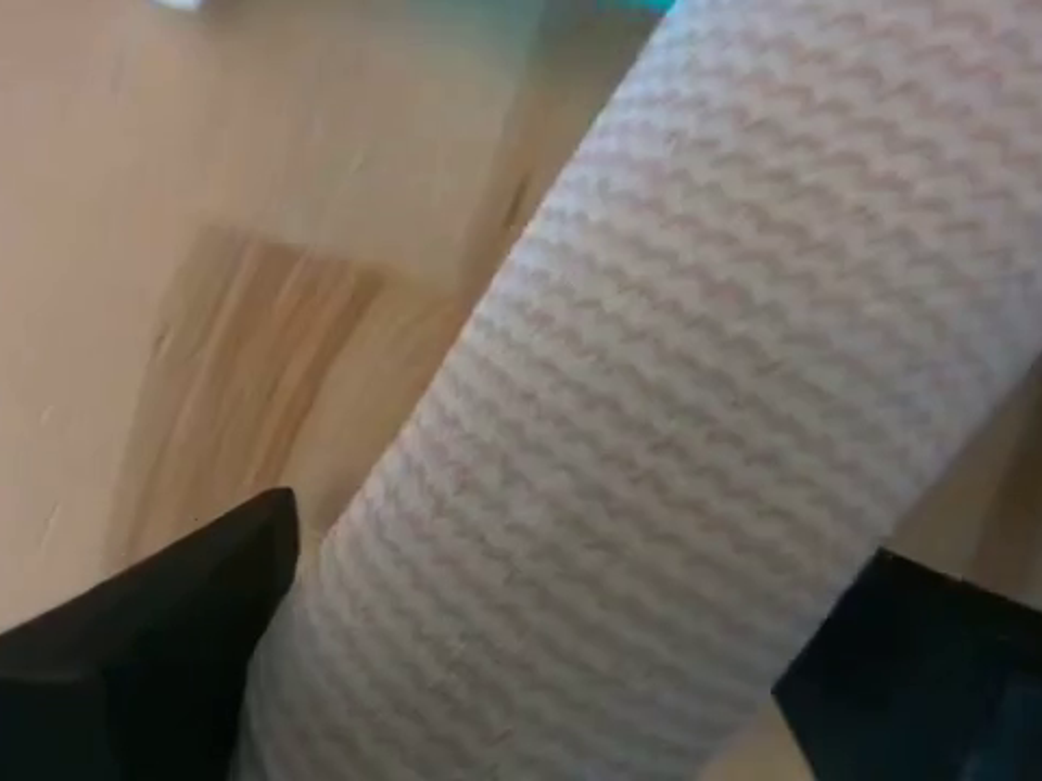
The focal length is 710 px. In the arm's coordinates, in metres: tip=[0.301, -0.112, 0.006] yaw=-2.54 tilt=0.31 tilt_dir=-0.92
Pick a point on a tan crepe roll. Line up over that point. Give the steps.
Tan crepe roll: at (658, 413)
Going straight down, the gripper lands at: (511, 521)
Offset right in the picture ≈ 0.011 m
Offset up in the picture ≈ 0.019 m
Picture right, in the arm's axes = (cos(yaw), sin(yaw)) = (cos(-2.54), sin(-2.54)) = (-0.824, -0.566)
Picture up, in the arm's axes = (-sin(yaw), cos(yaw)) = (0.566, -0.824)
Move = offset right · picture right + offset up · picture up = 0.011 · (-0.824, -0.566) + 0.019 · (0.566, -0.824) = (0.002, -0.022) m
Target = tip + move = (0.301, -0.112) + (0.002, -0.022) = (0.303, -0.134) m
Length of the move = √(0.002² + (-0.022)²) = 0.022 m
Lined up already (within 0.02 m)? 0.022 ≥ 0.02, so no
